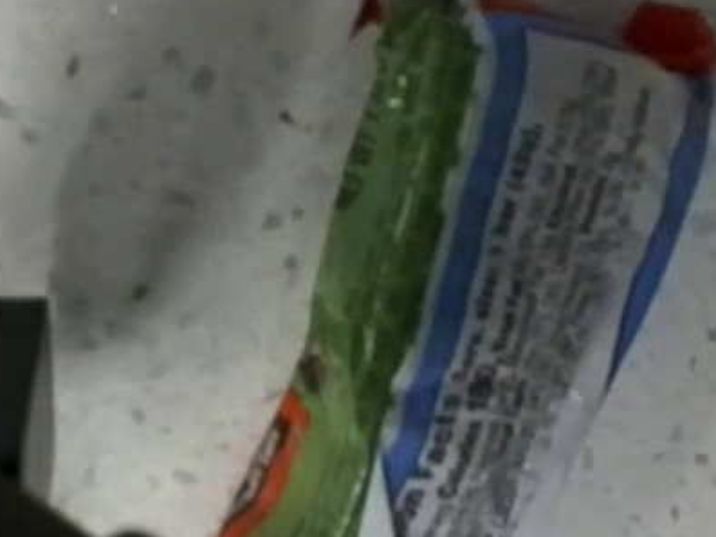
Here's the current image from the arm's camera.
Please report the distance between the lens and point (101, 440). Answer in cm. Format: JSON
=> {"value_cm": 17.5}
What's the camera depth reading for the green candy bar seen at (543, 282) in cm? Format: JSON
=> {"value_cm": 15.7}
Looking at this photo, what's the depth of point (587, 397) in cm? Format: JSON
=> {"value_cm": 16.7}
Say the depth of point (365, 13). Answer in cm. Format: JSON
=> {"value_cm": 16.2}
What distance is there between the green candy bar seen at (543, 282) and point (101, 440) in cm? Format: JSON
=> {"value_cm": 6.2}
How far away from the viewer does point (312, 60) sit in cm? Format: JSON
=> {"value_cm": 16.4}
